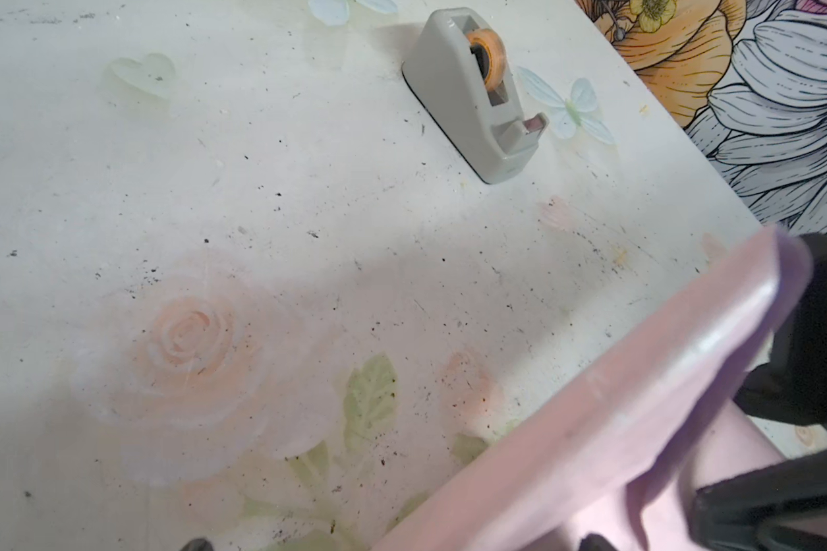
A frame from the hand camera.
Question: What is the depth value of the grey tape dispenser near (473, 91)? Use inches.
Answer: I'd estimate 12.5 in.

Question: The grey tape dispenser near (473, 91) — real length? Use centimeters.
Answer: Looks like 12.0 cm.

